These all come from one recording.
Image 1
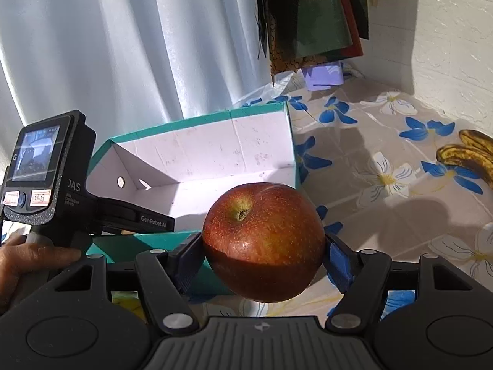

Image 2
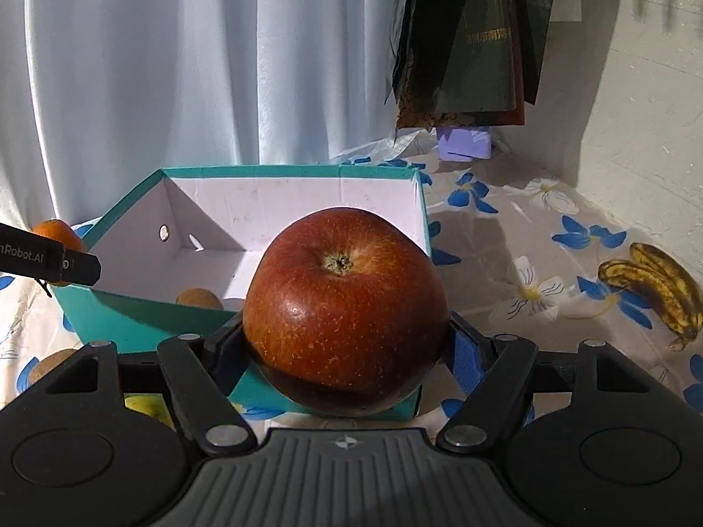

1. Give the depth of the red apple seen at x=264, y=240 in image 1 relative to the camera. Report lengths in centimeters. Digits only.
10.5
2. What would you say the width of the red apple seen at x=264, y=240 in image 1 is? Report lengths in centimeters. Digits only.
5.1
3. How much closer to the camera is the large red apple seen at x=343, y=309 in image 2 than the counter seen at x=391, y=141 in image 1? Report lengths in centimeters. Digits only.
32.8
